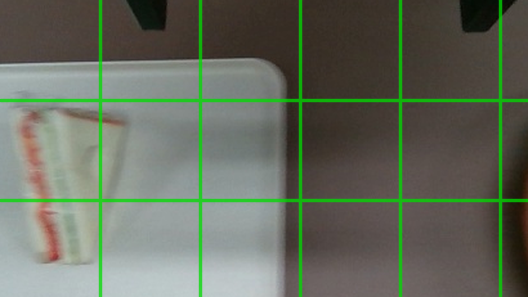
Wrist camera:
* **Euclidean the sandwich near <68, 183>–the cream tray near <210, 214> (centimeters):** 12.8
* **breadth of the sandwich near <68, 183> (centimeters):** 7.6
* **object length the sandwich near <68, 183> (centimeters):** 13.8
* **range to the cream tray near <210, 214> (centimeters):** 45.7
